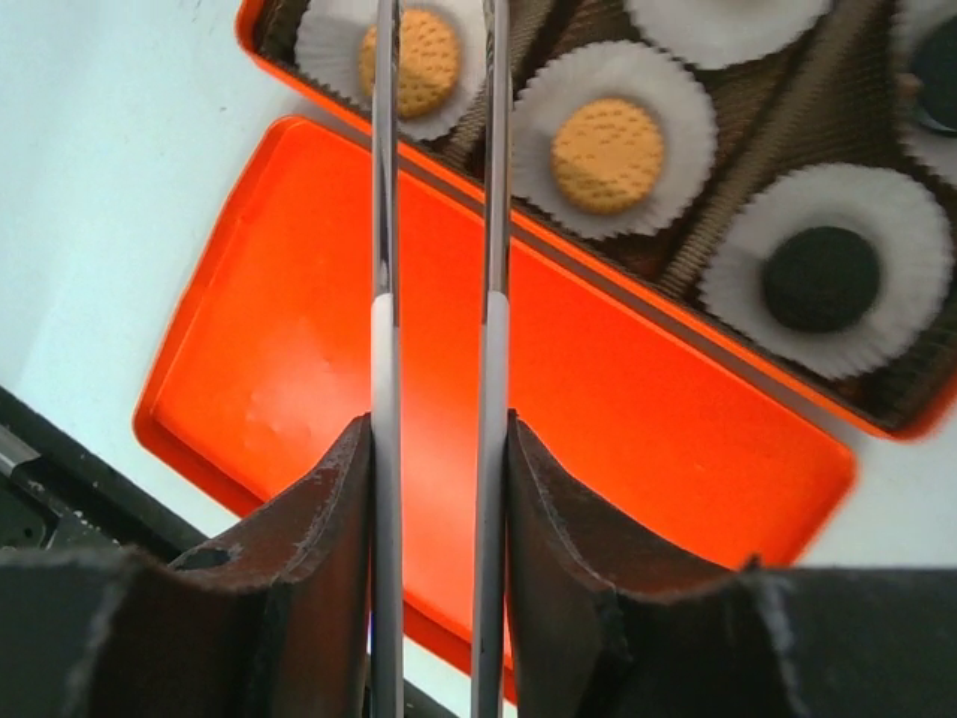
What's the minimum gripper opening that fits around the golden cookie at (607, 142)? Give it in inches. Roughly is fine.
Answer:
2 in
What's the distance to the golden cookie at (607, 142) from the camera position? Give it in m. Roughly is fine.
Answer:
0.28 m
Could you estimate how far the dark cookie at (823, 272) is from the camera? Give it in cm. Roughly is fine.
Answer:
27 cm
